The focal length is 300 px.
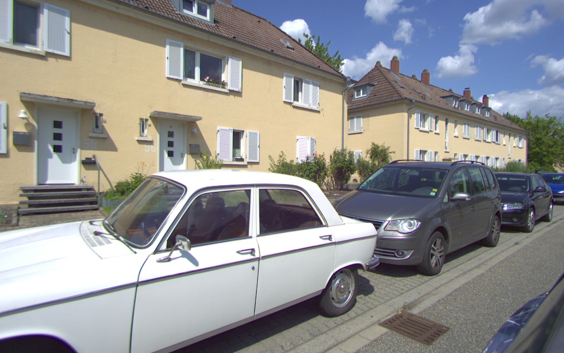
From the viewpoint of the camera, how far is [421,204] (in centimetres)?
434

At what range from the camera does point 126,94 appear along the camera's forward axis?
9849mm

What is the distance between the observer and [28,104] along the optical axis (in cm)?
821

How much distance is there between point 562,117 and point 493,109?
48.3 ft

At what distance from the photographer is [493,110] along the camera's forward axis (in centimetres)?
3857

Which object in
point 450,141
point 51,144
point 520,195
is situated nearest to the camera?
point 520,195

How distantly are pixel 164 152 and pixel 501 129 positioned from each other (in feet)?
120

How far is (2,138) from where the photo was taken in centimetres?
784

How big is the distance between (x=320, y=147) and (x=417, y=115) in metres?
11.3

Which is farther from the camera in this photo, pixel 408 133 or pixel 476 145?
pixel 476 145

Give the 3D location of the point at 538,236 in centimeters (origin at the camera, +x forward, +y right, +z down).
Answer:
(713, 592, 133)

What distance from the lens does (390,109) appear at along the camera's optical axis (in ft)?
75.9

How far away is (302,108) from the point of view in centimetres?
1514

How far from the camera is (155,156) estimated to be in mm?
10513

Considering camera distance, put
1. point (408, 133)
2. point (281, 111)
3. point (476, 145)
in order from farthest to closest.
1. point (476, 145)
2. point (408, 133)
3. point (281, 111)

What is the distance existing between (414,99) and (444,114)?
5.54 meters

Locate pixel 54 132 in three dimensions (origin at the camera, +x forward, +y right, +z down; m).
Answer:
(8.77, -6.76, -1.26)

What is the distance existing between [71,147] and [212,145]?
4.70m

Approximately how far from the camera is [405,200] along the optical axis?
14.9 feet

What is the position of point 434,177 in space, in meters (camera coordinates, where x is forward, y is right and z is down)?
(7.45, 3.71, 0.02)

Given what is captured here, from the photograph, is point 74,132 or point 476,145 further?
point 476,145

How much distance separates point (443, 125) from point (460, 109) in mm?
4124

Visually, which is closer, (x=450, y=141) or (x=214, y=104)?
(x=214, y=104)
